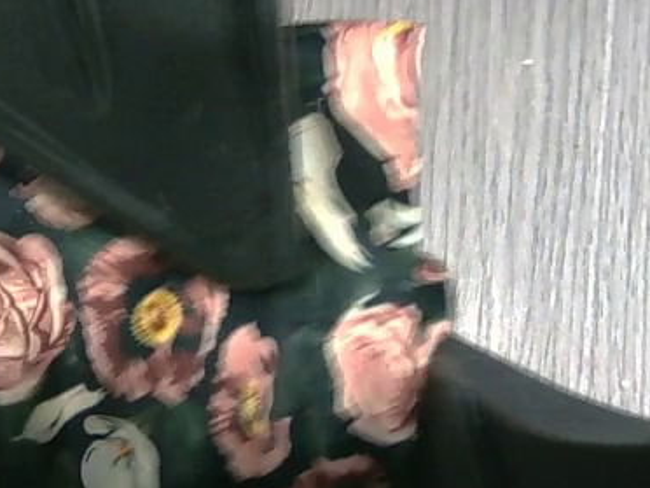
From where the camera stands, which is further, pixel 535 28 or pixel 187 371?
pixel 535 28

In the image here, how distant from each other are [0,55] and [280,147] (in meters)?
0.03

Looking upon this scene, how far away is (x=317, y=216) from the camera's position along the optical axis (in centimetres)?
9.1

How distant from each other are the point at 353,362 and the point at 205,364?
0.065 ft

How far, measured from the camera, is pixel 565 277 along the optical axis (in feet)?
0.54

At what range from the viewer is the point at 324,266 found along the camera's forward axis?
3.63 inches

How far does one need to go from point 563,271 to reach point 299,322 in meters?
0.09

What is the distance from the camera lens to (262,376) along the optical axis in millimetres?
91

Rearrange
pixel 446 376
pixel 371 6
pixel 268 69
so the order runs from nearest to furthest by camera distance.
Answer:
pixel 268 69 < pixel 446 376 < pixel 371 6

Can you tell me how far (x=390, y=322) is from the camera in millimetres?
94

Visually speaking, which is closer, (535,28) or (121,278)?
(121,278)

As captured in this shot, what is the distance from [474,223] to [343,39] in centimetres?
8.3

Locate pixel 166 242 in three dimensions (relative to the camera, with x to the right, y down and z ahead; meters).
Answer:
(-0.020, 0.000, 0.085)

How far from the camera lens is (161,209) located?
0.272 ft

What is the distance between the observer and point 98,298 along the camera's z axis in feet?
0.28

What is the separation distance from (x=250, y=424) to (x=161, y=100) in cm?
4.4

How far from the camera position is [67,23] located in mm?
68

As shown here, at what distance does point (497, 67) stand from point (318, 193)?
0.09 meters

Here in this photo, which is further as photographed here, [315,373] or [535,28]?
[535,28]

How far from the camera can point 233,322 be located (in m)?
0.09

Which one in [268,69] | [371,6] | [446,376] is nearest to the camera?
[268,69]

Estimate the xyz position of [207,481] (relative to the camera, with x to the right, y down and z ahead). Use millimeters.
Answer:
(-16, 32, 92)

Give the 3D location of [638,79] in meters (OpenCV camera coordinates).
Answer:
(0.072, -0.038, 0.168)
